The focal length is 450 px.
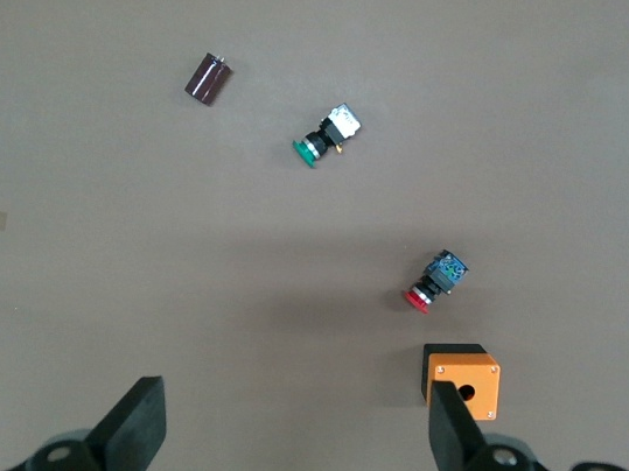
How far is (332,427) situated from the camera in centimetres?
60.6

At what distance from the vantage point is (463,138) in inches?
21.16

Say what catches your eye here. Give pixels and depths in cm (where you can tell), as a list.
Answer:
- red-capped button (435, 282): 54.2 cm
- orange box (462, 380)
- green-capped button (327, 138): 52.0 cm

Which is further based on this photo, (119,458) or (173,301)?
(173,301)

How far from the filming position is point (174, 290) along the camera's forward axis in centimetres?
57.8

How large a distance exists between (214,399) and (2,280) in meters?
0.307

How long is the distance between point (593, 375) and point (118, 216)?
648 millimetres

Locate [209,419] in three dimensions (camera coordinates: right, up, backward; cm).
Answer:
(-13.9, -24.4, -60.8)

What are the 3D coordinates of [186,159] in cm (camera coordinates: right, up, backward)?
(-15.5, 9.3, -54.9)

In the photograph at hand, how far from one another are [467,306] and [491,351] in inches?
2.82

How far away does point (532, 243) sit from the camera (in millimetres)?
558

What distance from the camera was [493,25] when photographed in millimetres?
514

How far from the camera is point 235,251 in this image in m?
0.568

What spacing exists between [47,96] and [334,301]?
0.425 meters

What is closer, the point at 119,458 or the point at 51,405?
the point at 119,458

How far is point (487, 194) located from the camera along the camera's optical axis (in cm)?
54.9

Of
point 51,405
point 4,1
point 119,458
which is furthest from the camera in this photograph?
point 51,405

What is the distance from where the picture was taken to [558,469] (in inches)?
23.97
